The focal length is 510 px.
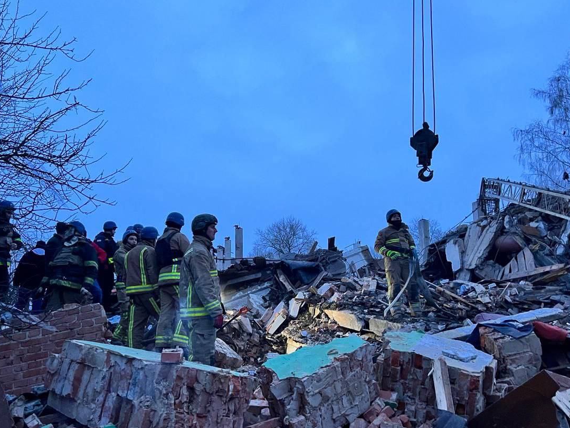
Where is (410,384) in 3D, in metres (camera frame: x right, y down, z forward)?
(1.26, 1.72, 5.14)

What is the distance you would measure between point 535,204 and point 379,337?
30.6 feet

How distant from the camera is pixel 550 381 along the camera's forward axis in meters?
4.66

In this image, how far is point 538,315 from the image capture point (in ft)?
23.7

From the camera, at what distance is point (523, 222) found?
14.3m

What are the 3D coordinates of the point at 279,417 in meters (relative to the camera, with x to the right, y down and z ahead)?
(-0.04, 1.73, 4.32)

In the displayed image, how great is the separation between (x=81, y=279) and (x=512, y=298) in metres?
8.16

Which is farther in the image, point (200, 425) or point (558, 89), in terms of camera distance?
point (558, 89)

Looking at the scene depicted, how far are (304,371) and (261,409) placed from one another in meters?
0.50

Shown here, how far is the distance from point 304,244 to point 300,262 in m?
28.6

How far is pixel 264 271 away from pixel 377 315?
145 inches

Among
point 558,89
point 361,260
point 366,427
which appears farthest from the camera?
point 558,89

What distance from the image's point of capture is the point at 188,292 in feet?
17.2

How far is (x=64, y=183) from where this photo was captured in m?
4.08

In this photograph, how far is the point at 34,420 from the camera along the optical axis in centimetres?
418

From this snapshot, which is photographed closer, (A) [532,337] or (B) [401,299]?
(A) [532,337]

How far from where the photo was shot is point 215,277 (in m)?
5.30

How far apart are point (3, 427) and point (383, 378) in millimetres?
3493

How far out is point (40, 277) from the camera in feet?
23.1

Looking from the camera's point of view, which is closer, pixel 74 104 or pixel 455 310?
pixel 74 104

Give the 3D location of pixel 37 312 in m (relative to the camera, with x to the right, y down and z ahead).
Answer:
(-2.07, 0.82, 4.26)

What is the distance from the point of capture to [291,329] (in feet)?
31.3

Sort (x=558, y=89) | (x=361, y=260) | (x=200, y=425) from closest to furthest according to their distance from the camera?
(x=200, y=425) → (x=361, y=260) → (x=558, y=89)
